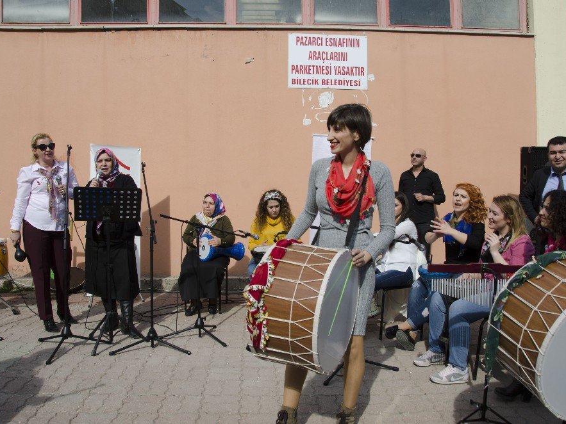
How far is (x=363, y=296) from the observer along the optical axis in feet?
10.2

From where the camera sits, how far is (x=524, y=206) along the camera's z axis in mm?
5594

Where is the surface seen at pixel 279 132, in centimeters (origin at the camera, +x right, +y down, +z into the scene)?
(-4, -113, 739)

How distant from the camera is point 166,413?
11.4 feet

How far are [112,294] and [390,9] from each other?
215 inches

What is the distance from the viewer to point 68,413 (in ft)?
11.3

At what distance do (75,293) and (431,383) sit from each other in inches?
194

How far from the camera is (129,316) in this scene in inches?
203

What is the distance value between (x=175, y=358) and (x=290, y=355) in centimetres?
208

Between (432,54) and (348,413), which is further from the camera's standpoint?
(432,54)

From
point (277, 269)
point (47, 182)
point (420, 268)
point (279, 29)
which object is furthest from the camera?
point (279, 29)

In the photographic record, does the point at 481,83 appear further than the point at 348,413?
Yes

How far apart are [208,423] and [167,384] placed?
74 centimetres

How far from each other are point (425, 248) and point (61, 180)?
424 cm

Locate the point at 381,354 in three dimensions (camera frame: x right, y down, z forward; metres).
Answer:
(0.88, 1.27, 4.64)

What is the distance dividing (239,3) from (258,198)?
2794 millimetres

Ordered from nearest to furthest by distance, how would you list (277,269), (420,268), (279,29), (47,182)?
1. (277,269)
2. (420,268)
3. (47,182)
4. (279,29)

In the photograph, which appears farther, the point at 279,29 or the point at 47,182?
the point at 279,29

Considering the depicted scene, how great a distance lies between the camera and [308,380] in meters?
4.00

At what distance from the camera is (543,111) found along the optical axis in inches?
291

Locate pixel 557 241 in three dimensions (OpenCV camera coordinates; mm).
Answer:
(1825, 194, 3438)

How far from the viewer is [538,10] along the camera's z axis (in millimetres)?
7465

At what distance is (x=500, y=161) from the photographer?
7431mm
